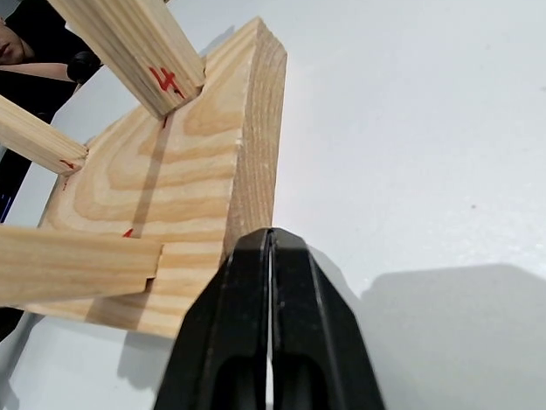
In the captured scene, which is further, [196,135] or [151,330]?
[196,135]

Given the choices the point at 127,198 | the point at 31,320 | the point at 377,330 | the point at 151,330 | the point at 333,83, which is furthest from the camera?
the point at 31,320

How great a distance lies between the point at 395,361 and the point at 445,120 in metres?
0.08

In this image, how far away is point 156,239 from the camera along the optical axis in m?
0.13

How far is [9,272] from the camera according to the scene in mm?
84

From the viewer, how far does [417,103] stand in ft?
0.34

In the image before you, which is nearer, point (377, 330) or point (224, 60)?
point (377, 330)

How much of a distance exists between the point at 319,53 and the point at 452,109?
7.8 cm

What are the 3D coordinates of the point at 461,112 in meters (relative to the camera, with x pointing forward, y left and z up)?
(0.094, -0.065, 0.032)

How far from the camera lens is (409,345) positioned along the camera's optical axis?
7.6 centimetres

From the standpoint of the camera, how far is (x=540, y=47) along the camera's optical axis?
0.289 ft

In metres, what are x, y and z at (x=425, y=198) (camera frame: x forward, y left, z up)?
(0.090, -0.051, 0.002)

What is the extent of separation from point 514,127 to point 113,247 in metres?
0.15

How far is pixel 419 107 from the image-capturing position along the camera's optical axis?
10.3cm

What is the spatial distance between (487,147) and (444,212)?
2.5 cm

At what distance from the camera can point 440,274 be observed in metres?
0.08

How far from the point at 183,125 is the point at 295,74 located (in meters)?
0.07

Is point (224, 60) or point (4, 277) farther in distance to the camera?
point (224, 60)

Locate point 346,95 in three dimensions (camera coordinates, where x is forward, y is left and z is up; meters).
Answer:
(0.125, -0.034, 0.050)

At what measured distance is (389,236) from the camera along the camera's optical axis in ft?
0.30

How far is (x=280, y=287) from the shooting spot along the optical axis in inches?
2.60

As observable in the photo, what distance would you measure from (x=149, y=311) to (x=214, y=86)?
0.393 ft

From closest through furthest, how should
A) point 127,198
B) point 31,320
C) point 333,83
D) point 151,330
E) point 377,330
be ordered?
1. point 377,330
2. point 151,330
3. point 333,83
4. point 127,198
5. point 31,320
